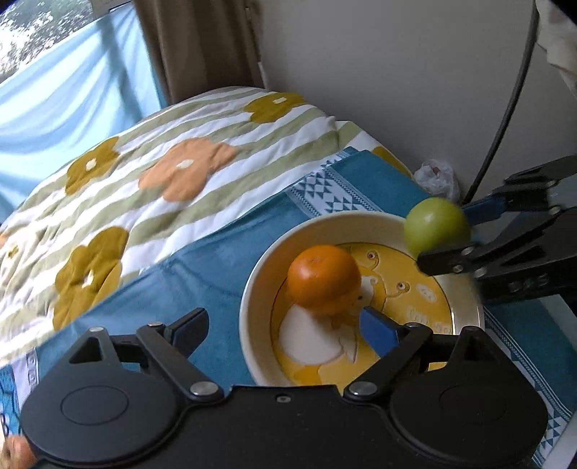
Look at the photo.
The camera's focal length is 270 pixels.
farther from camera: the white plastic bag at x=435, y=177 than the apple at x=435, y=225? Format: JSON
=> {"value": true}
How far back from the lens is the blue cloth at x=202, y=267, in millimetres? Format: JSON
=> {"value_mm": 269}
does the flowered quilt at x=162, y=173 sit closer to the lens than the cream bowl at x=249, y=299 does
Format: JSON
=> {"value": false}
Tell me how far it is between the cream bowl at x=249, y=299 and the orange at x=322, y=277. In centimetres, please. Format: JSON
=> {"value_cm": 6}
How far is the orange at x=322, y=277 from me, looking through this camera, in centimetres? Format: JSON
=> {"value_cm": 19}
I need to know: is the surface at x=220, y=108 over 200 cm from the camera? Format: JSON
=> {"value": false}
